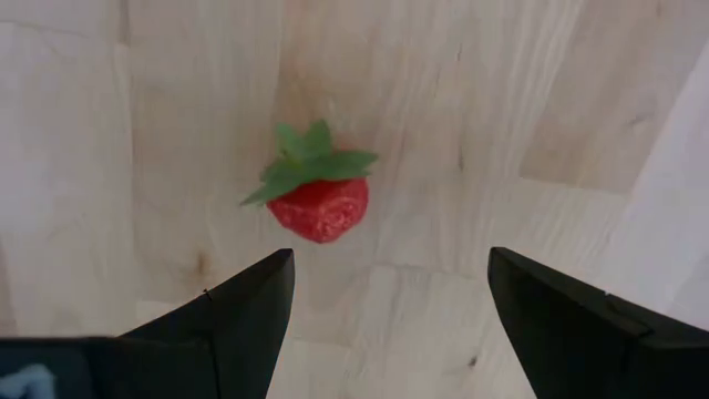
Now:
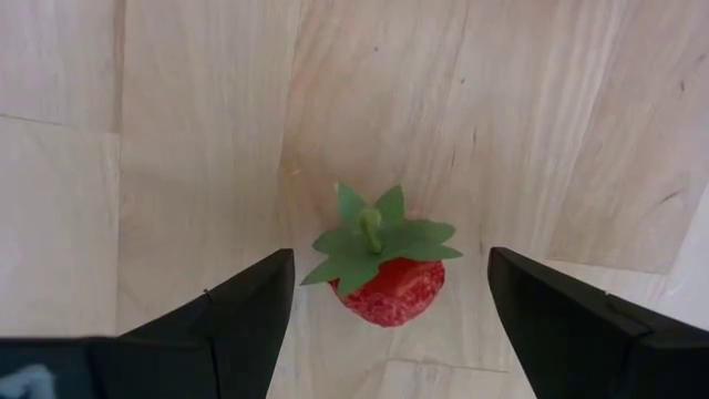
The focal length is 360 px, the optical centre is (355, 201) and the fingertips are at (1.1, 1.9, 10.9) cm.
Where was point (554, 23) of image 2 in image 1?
out of view
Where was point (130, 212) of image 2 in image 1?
[140, 121]
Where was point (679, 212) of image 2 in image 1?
[646, 133]
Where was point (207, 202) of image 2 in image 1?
[211, 115]
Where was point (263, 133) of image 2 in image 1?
[261, 48]
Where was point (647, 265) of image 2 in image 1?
[610, 185]
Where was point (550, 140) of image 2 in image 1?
[530, 60]
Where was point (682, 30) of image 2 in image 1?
out of view
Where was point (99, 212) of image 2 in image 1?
[113, 123]
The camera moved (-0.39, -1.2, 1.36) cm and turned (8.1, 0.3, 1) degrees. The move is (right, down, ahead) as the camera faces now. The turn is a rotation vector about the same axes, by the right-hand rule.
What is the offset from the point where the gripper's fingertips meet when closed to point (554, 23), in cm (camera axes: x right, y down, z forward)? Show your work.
In image 1: out of view, so can't triangulate
Depth ≈ 10.7 cm
Right of the camera = (x - centre x) * depth / focal length = (554 - 355) * 10.7 / 360 = 5.9 cm
Down from the camera = (y - centre y) * depth / focal length = (23 - 201) * 10.7 / 360 = -5.3 cm
Offset = (right, down, depth) - fingertips = (5.9, -5.3, 10.7) - (1.1, 1.9, 10.9) = (4.8, -7.2, -0.2) cm
If I closed now, would that point be between the fingertips? no
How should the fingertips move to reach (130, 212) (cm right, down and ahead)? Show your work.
In image 1: (140, 121)
Lens distortion: small
With the camera's turn undone = (140, 121) rotated by (-8.1, -0.3, -1) degrees = (141, 177)
Shift in y = 177 - 212 = -35 px
Pixels from centre = 177 - 201 = -24 px
Depth = (focal length * move down - pixels from centre * move ahead) / shift = (360 * (-1.2) - (-24) * 1.36) / (-35) = (-432 - (-32.64)) / (-35) = -399.36 / (-35) = 11.4 cm
Right of the camera = (x - centre x) * depth / focal length = (130 - 355) * 11.4 / 360 = -7.1 cm
Down from the camera = (y - centre y) * depth / focal length = (212 - 201) * 11.4 / 360 = 0.3 cm
Offset = (right, down, depth) - fingertips = (-7.1, 0.3, 11.4) - (1.1, 1.9, 10.9) = (-8.2, -1.6, 0.5) cm
If I closed now, would that point be between the fingertips? no
